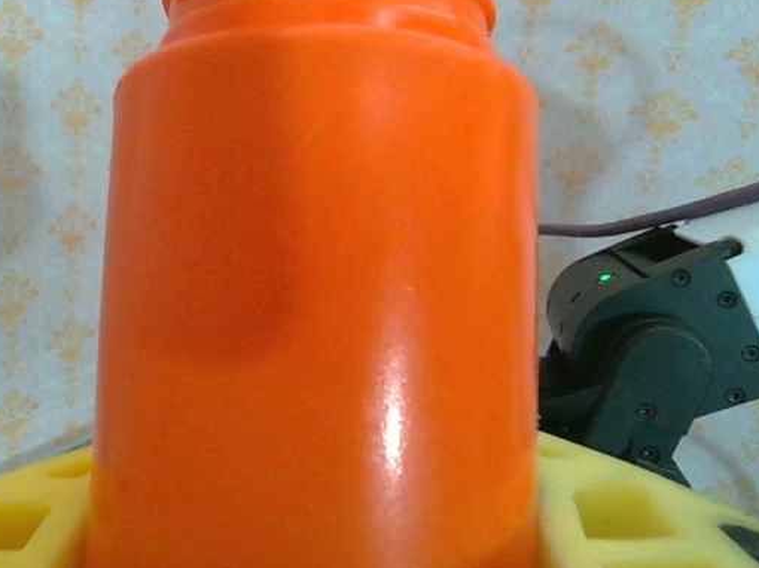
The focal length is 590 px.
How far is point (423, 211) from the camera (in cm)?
5.5
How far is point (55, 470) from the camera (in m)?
0.07
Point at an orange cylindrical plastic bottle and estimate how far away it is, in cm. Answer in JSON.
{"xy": [317, 412], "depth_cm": 5.2}
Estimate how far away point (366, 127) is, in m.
0.05
